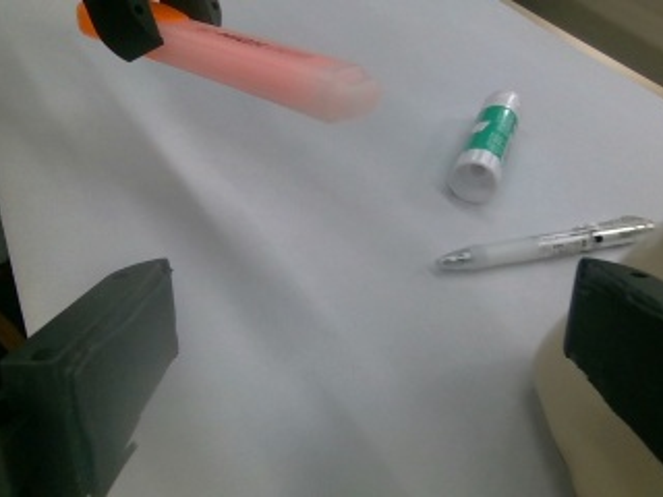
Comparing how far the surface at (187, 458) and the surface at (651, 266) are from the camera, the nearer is the surface at (651, 266).
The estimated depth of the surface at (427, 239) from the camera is twenty-two centimetres.
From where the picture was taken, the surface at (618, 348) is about eight centimetres away.
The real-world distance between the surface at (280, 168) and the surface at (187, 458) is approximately fourteen centimetres.
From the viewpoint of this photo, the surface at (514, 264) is twenty-one centimetres away.
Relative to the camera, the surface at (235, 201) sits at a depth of twenty-one centimetres.
